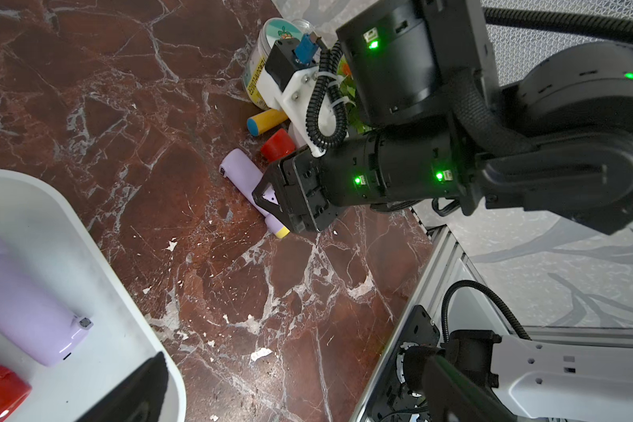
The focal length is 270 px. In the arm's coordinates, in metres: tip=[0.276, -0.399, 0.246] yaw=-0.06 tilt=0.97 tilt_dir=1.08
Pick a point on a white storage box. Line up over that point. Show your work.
White storage box: pixel (81, 229)
Where the gripper would land: (180, 347)
Gap right in the picture ≈ -0.097 m
Gap up in the picture ≈ 0.084 m
Picture right, in the arm's axes = (cos(yaw), sin(yaw)) = (cos(-0.06), sin(-0.06)) = (0.998, -0.060)
Picture up, in the arm's axes = (-sin(yaw), cos(yaw)) = (0.060, 0.998)
Move = gap right * picture right + gap up * picture up = -0.097 * (0.998, -0.060) + 0.084 * (0.060, 0.998) = (-0.092, 0.090) m
Target = tip + move = (0.276, -0.399) + (-0.092, 0.090) = (0.184, -0.309) m
Length of the move = sqrt((-0.092)^2 + 0.090^2) = 0.129 m
Lined up before moving (within 0.02 m)? 0.129 >= 0.02, so no
